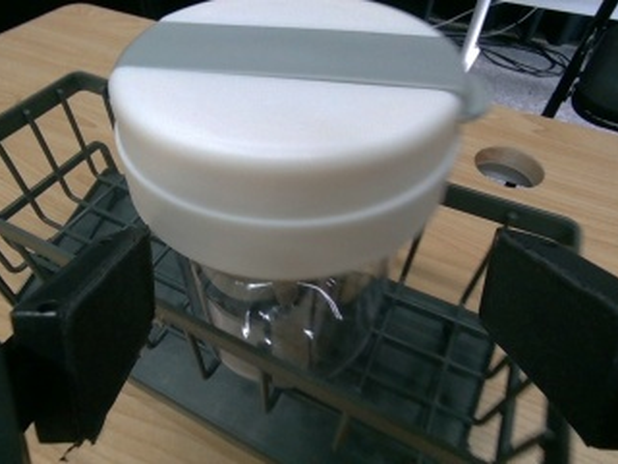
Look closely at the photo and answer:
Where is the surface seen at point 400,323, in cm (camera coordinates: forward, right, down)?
(20.0, 4.2, 4.3)

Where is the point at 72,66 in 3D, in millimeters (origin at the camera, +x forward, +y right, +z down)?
(413, -245, -171)

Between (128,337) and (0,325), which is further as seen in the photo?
(0,325)

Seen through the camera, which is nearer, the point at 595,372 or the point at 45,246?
the point at 595,372

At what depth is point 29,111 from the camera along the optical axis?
183 millimetres

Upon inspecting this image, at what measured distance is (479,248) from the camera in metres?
0.28

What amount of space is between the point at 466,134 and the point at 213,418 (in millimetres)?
297

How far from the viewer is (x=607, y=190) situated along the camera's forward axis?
0.32 meters

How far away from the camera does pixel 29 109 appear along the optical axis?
18.3cm

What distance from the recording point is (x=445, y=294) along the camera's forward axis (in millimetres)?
252

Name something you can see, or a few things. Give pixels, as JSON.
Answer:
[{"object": "clear glass jar", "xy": [302, 323]}, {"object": "white lid", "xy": [292, 145]}]

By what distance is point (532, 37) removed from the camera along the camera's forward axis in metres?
1.80

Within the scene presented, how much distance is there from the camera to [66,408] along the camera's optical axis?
6.2 cm

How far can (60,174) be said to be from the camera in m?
0.21

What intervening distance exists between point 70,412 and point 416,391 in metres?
0.15

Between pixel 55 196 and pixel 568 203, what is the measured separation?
36.5 cm

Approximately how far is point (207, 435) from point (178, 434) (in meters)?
0.01

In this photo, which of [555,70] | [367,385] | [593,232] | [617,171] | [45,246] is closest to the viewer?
[45,246]
